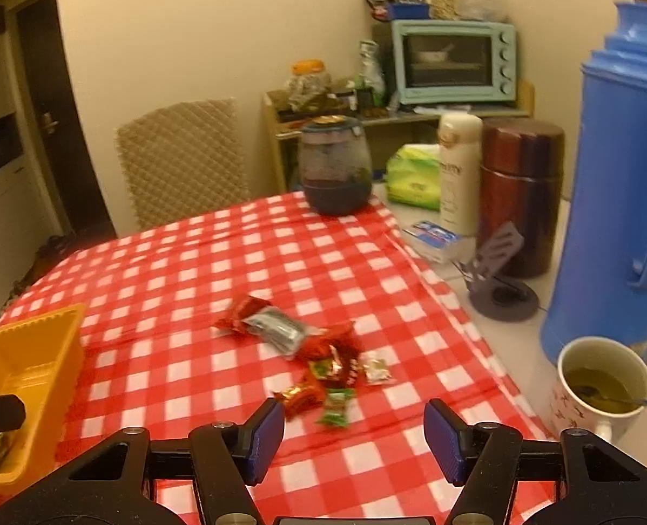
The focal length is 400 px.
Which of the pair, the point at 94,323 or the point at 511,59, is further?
the point at 511,59

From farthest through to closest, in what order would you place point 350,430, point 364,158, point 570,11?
point 570,11 > point 364,158 > point 350,430

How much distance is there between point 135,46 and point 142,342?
1.31 m

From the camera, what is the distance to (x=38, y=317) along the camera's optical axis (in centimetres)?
45.7

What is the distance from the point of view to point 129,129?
1.20 meters

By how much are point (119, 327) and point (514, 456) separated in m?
0.56

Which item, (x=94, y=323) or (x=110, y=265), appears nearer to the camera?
(x=94, y=323)

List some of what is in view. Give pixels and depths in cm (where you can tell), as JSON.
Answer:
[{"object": "dark jar", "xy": [336, 171], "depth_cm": 66.8}, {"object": "phone stand", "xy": [500, 287]}, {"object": "blue thermos", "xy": [636, 178], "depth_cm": 22.7}, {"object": "white bottle", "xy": [457, 171], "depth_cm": 55.2}, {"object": "dark red canister", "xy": [519, 195], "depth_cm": 44.4}]

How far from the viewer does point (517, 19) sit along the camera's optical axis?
1118 millimetres

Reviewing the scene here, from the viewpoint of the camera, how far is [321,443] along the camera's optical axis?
1.066 feet

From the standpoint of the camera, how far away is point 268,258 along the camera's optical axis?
0.62 metres

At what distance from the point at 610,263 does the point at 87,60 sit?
67.30 inches

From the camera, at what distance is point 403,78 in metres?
1.21

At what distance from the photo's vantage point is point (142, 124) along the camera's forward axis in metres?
1.21

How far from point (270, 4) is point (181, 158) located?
2.199 ft

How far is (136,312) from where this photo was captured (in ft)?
1.78

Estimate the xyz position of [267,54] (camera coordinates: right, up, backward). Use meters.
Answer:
(-0.219, 0.788, -1.369)

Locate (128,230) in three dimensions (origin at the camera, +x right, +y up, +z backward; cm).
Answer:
(-83.6, 15.6, -158.9)
